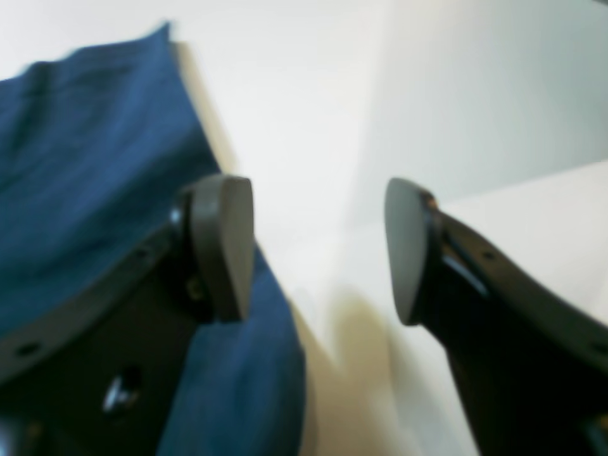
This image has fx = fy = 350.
Calculate the distance from pixel column 76, row 23 to pixel column 563, row 283. In centimetres, please. Answer in JSON.
=> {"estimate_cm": 28.8}
Give the depth of pixel column 563, row 283 relative to the camera. In centimetres, please. Answer in JSON.
=> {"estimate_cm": 16.9}
pixel column 581, row 221 further than 10 centimeters from cam
Answer in JSON.
=> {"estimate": true}
Estimate depth: pixel column 113, row 316. In centimetres, please. Answer in JSON.
=> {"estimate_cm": 6.5}
ok so pixel column 507, row 382 and pixel column 485, row 107, which one is further away from the camera in this shot
Answer in JSON.
=> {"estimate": "pixel column 485, row 107"}
What's the z-distance of pixel column 593, row 111 from the camera in centimetres? Answer in JSON.
=> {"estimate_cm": 20.2}
From this vantage point, how far off is pixel column 76, row 23 in centimetres? Answer in JSON.
=> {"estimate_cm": 18.9}
